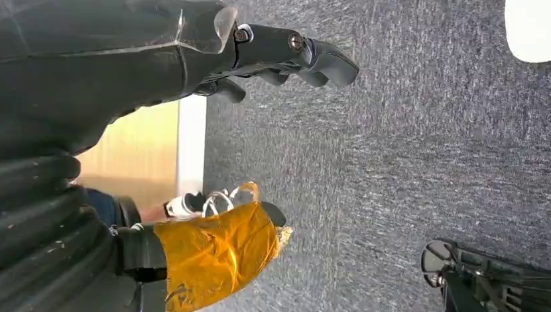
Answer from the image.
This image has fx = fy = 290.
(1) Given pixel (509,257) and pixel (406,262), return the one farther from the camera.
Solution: pixel (406,262)
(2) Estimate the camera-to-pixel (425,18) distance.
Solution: about 49.4 cm
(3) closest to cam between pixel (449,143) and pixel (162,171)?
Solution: pixel (449,143)
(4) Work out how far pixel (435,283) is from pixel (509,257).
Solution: about 11.1 cm
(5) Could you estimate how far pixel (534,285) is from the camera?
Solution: about 36.9 cm
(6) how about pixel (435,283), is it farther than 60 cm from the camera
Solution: no
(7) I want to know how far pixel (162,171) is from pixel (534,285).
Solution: about 106.1 cm
